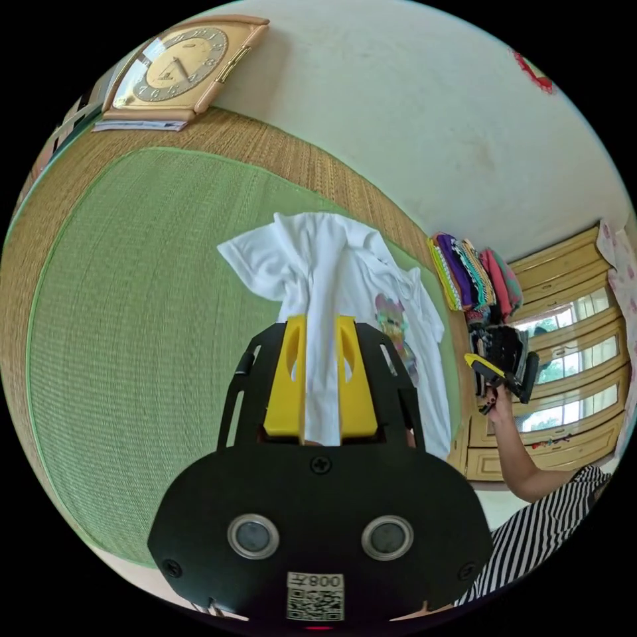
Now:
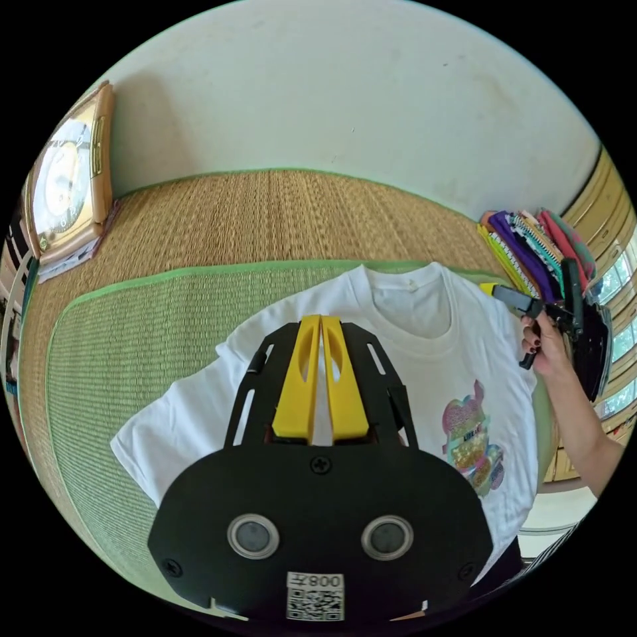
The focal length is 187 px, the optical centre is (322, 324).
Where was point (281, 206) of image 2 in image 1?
[315, 168]
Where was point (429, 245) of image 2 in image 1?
[386, 227]
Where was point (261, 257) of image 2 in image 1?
[303, 186]
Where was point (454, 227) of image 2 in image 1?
[408, 229]
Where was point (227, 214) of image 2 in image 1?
[286, 157]
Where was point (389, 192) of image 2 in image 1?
[374, 190]
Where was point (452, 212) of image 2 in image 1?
[411, 222]
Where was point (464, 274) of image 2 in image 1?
[403, 252]
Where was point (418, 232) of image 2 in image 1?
[382, 218]
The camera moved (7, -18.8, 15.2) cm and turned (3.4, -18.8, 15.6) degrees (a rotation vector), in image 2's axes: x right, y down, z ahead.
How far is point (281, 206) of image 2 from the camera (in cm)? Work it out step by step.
In image 1: (315, 168)
Lens distortion: too large to triangulate
Depth by eye ≈ 25.2 cm
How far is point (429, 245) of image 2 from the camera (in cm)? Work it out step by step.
In image 1: (386, 227)
Lens distortion: too large to triangulate
Depth by eye ≈ 30.7 cm
